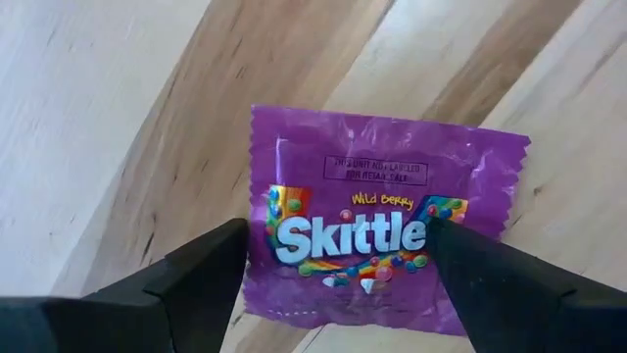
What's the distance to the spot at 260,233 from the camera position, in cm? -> Around 8.4 centimeters.
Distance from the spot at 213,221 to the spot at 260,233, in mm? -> Around 14 millimeters.
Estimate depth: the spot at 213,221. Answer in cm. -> Around 8.7 centimeters.
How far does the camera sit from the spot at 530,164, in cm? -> Around 7.9 centimeters.
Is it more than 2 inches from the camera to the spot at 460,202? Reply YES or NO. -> YES.
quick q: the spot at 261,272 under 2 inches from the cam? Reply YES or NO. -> NO.
